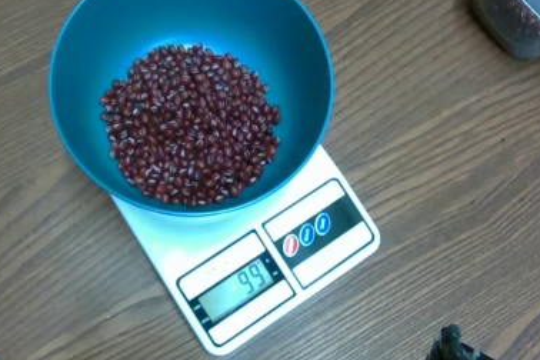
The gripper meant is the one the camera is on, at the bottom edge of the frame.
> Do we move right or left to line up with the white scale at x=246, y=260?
Right.
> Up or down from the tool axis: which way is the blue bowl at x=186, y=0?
Up.
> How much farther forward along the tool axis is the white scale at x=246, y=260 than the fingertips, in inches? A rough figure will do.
8 inches.
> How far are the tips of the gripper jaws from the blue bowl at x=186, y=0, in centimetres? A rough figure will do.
28 centimetres.
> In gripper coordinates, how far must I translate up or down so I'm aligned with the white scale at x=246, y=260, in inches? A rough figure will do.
Down 5 inches.
